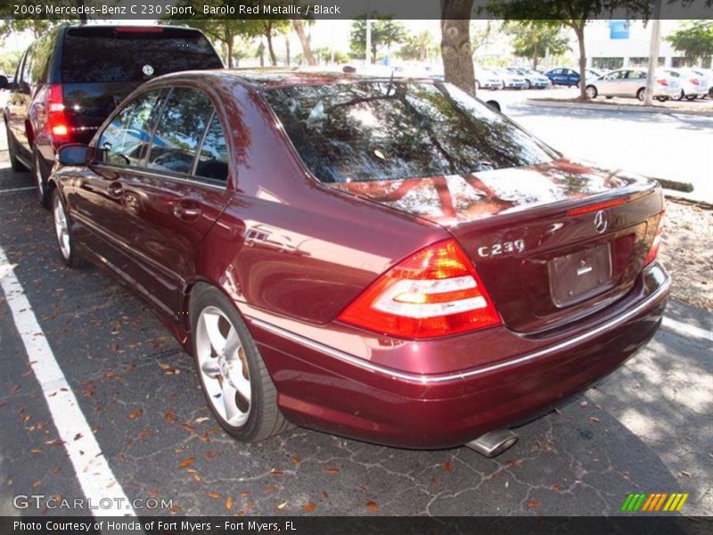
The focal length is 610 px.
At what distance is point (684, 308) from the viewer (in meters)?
4.46

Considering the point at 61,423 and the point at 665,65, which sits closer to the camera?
the point at 61,423

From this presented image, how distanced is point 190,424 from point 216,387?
24 centimetres

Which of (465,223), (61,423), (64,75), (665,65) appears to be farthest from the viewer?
(665,65)

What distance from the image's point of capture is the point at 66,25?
6809mm

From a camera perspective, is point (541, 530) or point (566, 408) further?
point (566, 408)

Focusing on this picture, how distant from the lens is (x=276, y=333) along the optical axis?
245cm

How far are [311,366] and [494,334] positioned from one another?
0.70 meters

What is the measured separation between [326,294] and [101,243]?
2.56 meters

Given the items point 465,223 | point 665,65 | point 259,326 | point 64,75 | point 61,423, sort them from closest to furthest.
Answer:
point 465,223
point 259,326
point 61,423
point 64,75
point 665,65

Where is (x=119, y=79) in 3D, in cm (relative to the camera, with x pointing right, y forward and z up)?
(-247, 639, 196)

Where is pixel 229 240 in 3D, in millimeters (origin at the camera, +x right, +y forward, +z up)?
(-555, 2674, 119)

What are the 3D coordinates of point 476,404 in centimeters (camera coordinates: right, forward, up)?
(42, 213, -48)

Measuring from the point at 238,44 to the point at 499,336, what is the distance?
55.1 m

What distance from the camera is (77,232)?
471 cm

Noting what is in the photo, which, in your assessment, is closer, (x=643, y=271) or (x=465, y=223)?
(x=465, y=223)

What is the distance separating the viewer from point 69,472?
8.95 ft

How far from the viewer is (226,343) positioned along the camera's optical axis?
9.44 ft

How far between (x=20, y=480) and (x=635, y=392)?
3089 millimetres

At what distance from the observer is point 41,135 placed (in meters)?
6.57

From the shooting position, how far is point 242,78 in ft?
10.2

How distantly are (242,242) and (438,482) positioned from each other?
4.43 feet

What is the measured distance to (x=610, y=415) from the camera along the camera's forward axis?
10.4 ft
